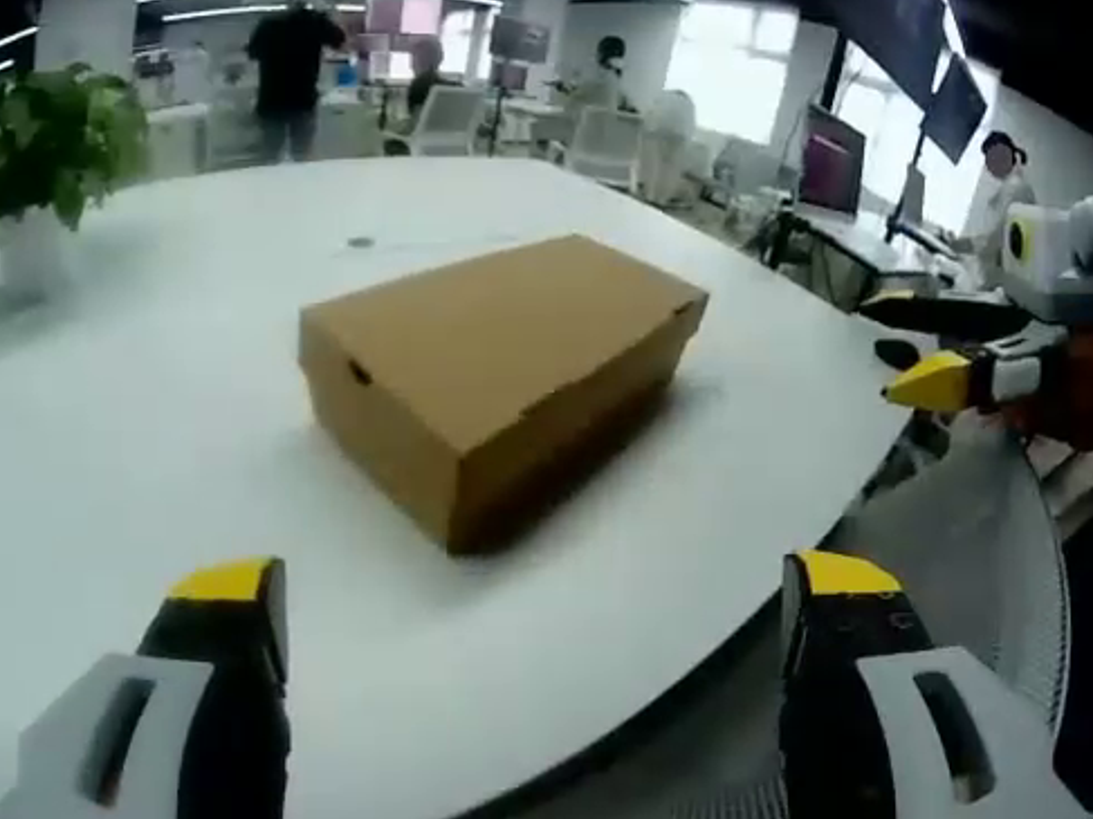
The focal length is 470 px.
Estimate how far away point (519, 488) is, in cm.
27.0
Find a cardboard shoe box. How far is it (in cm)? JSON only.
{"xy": [476, 380], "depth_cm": 24.3}
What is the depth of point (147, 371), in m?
0.31
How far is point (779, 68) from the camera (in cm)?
387.6
